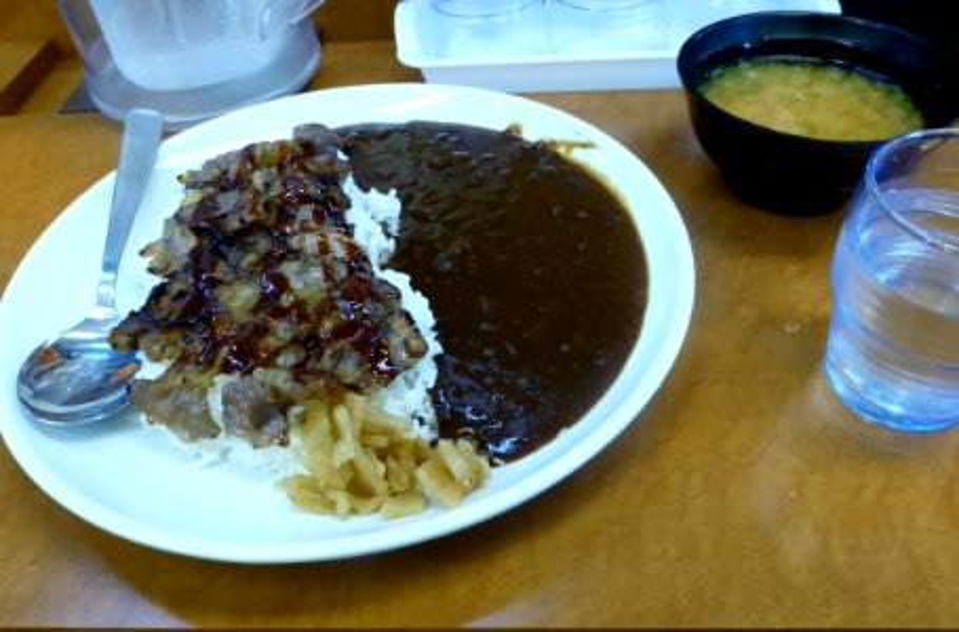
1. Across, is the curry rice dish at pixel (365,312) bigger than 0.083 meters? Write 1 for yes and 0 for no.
1
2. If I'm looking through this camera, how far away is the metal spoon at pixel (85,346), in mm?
370
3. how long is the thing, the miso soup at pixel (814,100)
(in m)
0.095
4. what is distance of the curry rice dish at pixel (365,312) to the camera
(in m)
0.355
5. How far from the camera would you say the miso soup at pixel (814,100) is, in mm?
428
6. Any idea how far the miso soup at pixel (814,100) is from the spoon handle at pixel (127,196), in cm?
30.0
